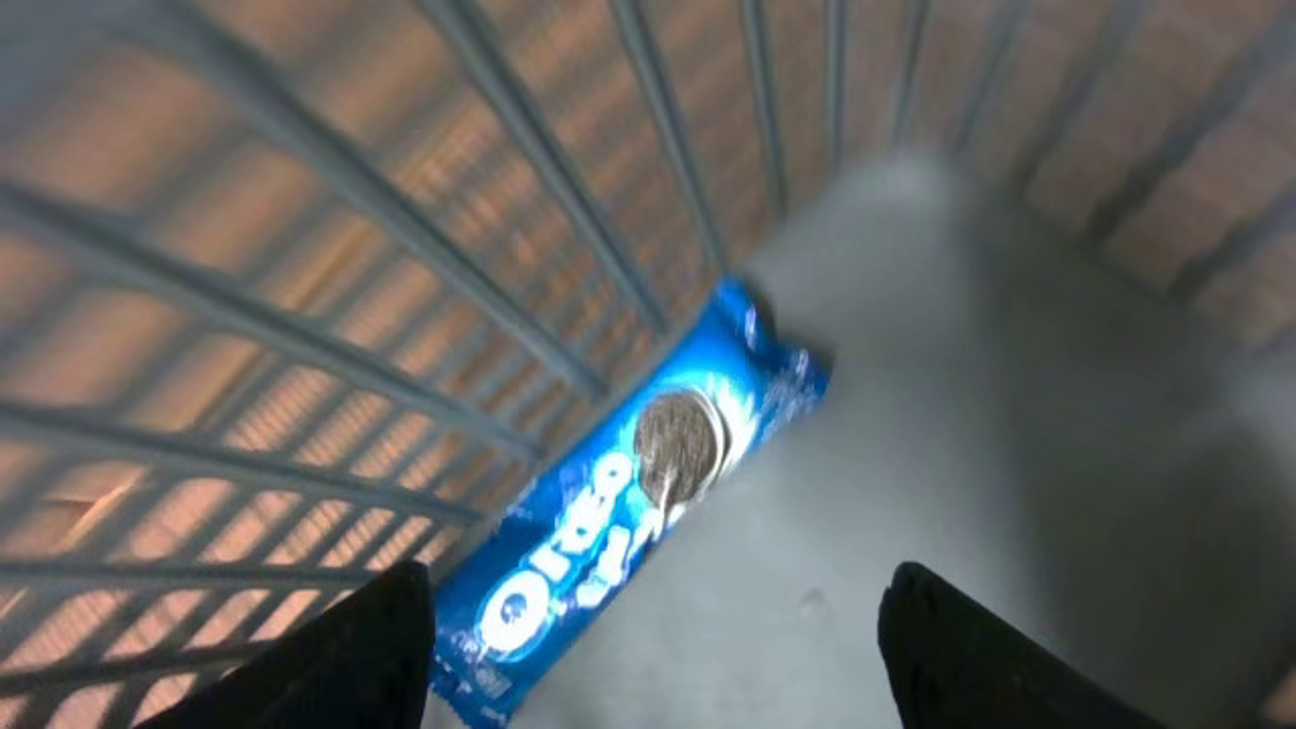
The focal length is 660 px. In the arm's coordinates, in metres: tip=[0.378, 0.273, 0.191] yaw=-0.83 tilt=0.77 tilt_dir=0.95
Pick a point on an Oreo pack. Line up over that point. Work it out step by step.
Oreo pack: at (630, 515)
Spot straight below the gripper: (733, 575)
Offset right in the image ≈ -0.036 m
Offset up in the image ≈ 0.021 m
Image right, in the arm's axes = (cos(yaw), sin(yaw)) = (cos(-0.83), sin(-0.83)) = (0.675, -0.738)
Image up, in the arm's axes = (-sin(yaw), cos(yaw)) = (0.738, 0.675)
Move = offset right × image right + offset up × image up = -0.036 × (0.675, -0.738) + 0.021 × (0.738, 0.675) = (-0.009, 0.041) m
Goal = tip + move = (0.378, 0.273) + (-0.009, 0.041) = (0.369, 0.314) m
Length of the move = √((-0.009)² + 0.041²) = 0.042 m
Lined up to begin with (within 0.02 m)? 0.042 ≥ 0.02, so no
